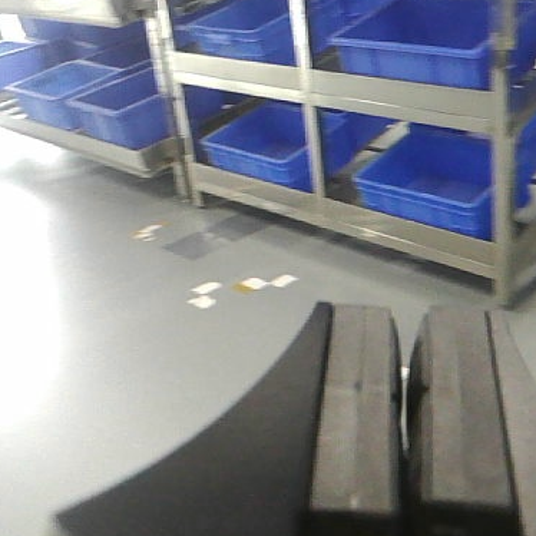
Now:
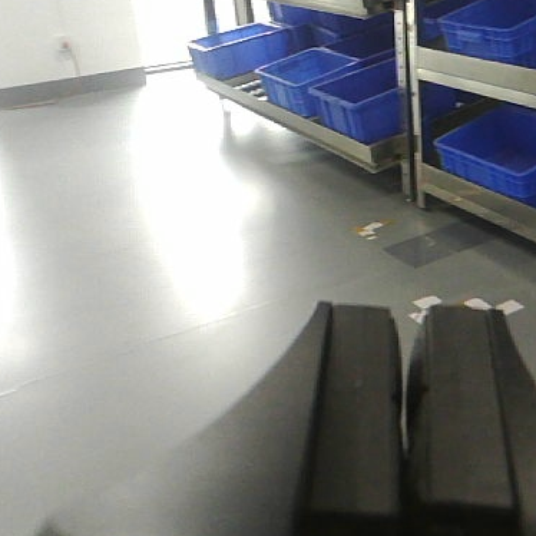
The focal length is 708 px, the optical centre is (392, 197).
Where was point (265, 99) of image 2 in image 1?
[23, 117]
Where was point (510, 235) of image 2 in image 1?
[284, 220]
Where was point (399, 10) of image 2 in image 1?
[151, 18]
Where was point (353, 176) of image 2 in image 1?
[127, 185]
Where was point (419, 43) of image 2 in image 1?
[175, 49]
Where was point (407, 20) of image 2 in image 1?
[160, 28]
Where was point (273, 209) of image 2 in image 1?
[44, 225]
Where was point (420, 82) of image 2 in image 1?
[182, 86]
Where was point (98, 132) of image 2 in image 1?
out of view
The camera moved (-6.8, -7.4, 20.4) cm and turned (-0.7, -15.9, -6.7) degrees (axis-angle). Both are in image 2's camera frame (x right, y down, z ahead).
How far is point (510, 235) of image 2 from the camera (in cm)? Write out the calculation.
Match in image 1: (284, 220)
Lens distortion: small
Without the rotation = (284, 220) rotated by (0.7, 15.9, 6.7) degrees = (480, 210)
Disparity in x = 480 - 510 = -30 px
Pixels from centre = 480 - 392 = 88 px
Depth = (focal length × move right - pixels from centre × move ahead) / disparity = (708 × (-6.8) - 88 × 20.4) / (-30) = (-4814.4 - 1795.2) / (-30) = -6609.6 / (-30) = 220.3 cm
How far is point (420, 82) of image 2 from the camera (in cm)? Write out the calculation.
Match in image 1: (182, 86)
Lens distortion: small
Without the rotation = (182, 86) rotated by (0.7, 15.9, 6.7) degrees = (398, 70)
Disparity in x = 398 - 420 = -22 px
Pixels from centre = 398 - 392 = 6 px
Depth = (focal length × move right - pixels from centre × move ahead) / disparity = (708 × (-6.8) - 6 × 20.4) / (-22) = (-4814.4 - 122.4) / (-22) = -4936.8 / (-22) = 224.4 cm
